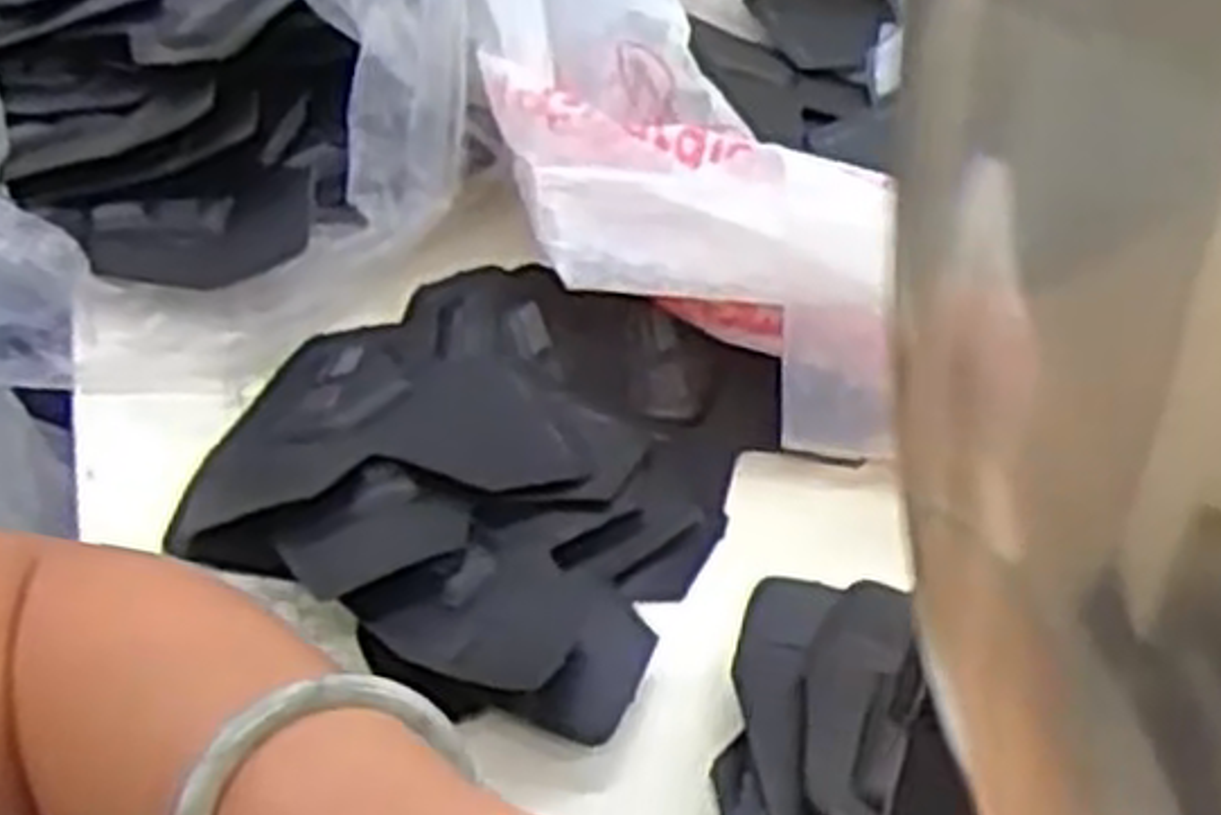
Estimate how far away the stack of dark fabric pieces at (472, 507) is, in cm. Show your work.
Edges: (277, 370), (686, 596)
Actual size: about 15.3 cm
Apparent size = sqrt((686 - 277)^2 + (596 - 370)^2) = 467 px
Focal length: about 1580 px
Distance = focal length * actual size / apparent size = 1580 * 15.3 / 467 = 51.8 cm
